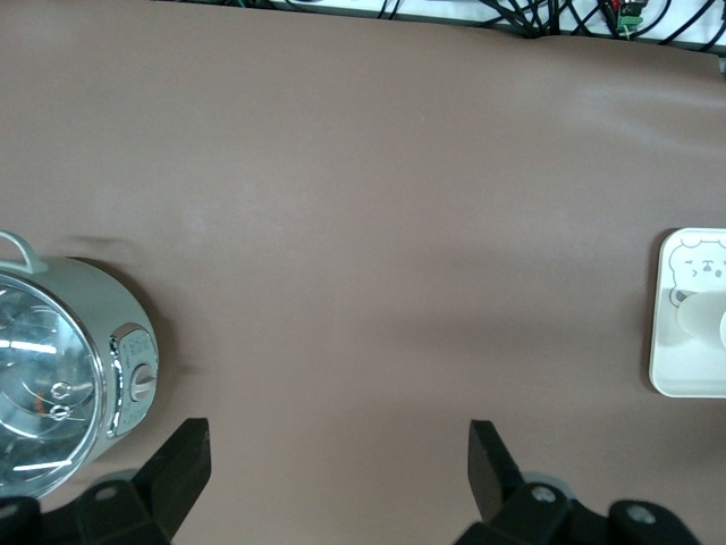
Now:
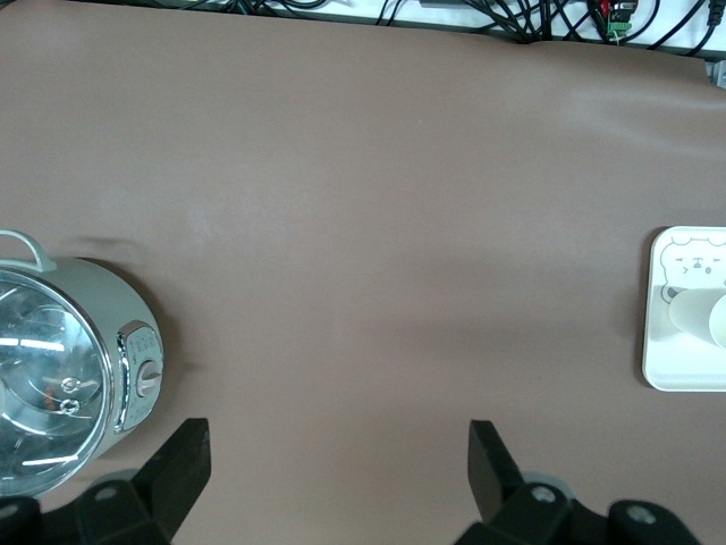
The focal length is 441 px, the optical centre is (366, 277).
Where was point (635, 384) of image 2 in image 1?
[641, 388]
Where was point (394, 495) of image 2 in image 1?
[394, 501]
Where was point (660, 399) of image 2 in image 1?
[666, 404]
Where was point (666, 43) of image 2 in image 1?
[678, 38]
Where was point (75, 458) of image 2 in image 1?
[68, 462]
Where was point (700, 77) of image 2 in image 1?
[713, 74]
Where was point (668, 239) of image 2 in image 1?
[678, 241]
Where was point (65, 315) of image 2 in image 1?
[58, 316]
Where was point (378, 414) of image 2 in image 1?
[378, 419]
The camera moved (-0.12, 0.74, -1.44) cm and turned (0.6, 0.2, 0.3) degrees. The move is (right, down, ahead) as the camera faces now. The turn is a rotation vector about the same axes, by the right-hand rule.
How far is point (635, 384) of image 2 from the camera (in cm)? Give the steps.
In image 1: (641, 388)
Lens distortion: small
Without the rotation = (641, 388) rotated by (-0.6, -0.2, -0.3) degrees = (640, 391)
Disparity in y = 391 − 384 = 7 px, too small to triangulate
Depth ≈ 59.6 cm
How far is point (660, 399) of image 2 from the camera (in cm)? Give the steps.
In image 1: (666, 404)
Lens distortion: small
Without the rotation = (666, 404) rotated by (-0.6, -0.2, -0.3) degrees = (665, 407)
Disparity in y = 407 − 399 = 8 px, too small to triangulate
Depth ≈ 59.9 cm
